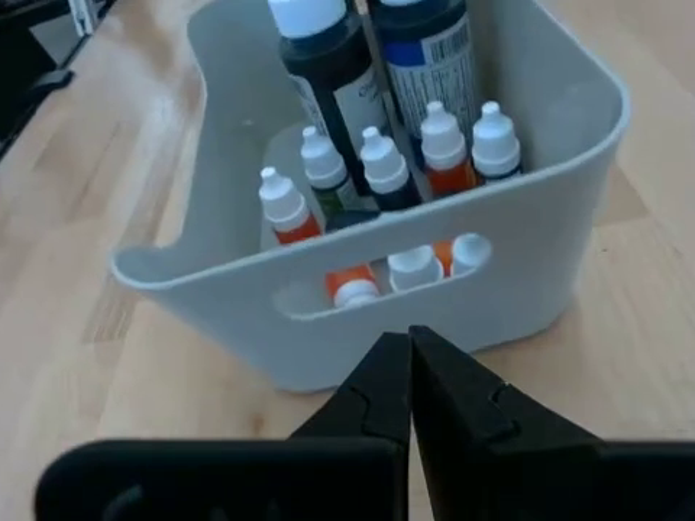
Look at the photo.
Operator: Who's farther from the camera here, point (349, 308) or point (162, 410)?
Robot: Point (162, 410)
Operator: Find the difference in distance from the camera, point (62, 214) versus point (658, 194). Roughly is fine.
Robot: 13 cm
Operator: camera distance: point (233, 174) less than point (367, 253)? (Y/N)
Robot: N
Operator: What is the direct line distance between point (367, 253) and point (62, 214)? Roughly is fine.
Robot: 27 cm
Operator: Give me the range from the camera to point (200, 423). Roughly is fine.
Robot: 18 cm
Operator: Distance between point (200, 423) and point (658, 194) please
Roughly is fine.
Robot: 20 cm
Operator: Using depth, how far is point (233, 174) from point (349, 308)? Roughly is fine.
Robot: 12 cm
